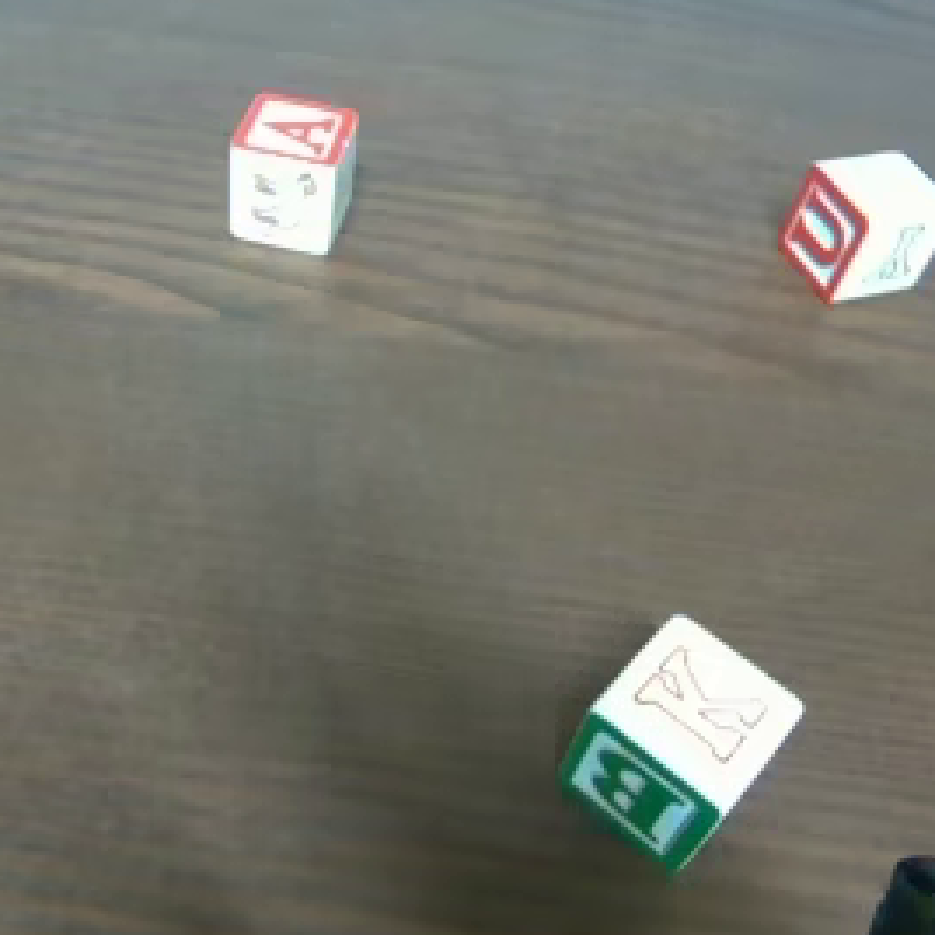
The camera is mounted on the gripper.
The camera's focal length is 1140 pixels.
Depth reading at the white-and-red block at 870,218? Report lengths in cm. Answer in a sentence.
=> The white-and-red block at 870,218 has a depth from the camera of 31.0 cm.
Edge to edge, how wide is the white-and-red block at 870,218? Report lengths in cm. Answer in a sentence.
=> Measured across, the white-and-red block at 870,218 comes to 4.2 cm.
